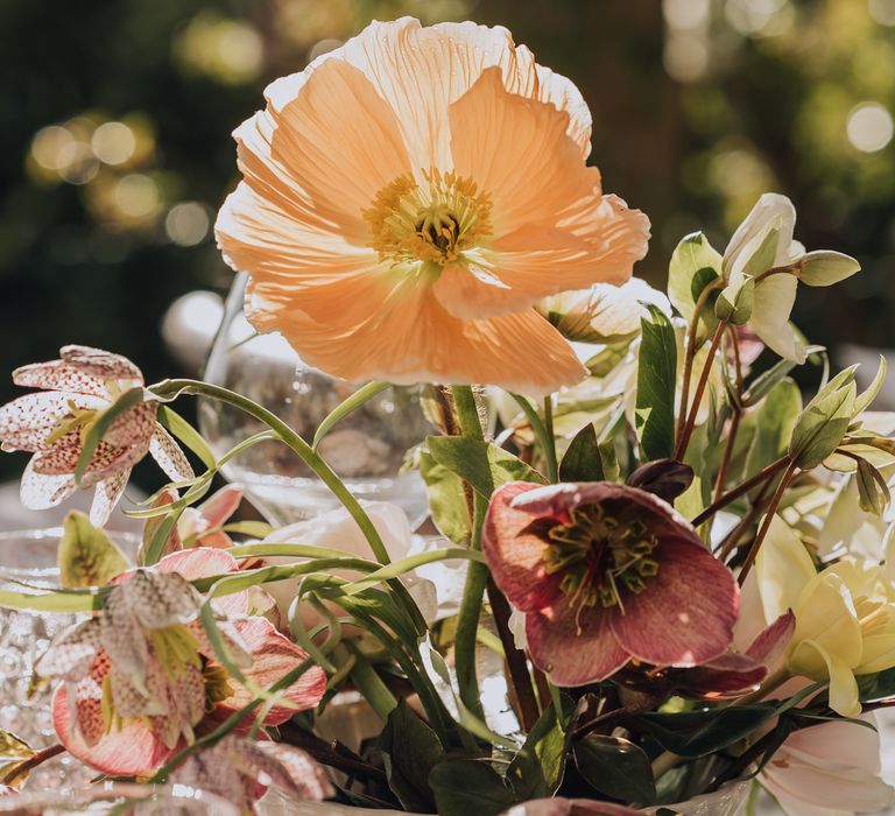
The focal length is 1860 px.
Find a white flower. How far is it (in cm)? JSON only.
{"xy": [351, 546], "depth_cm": 48.2}
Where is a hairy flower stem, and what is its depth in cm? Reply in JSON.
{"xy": [473, 572], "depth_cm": 45.2}
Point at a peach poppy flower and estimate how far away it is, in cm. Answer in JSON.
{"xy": [425, 210], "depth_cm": 45.3}
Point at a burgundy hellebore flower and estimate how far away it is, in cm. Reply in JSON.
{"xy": [606, 579], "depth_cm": 42.6}
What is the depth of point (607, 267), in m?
0.424
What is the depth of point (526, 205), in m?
0.443
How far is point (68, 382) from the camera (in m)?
0.438
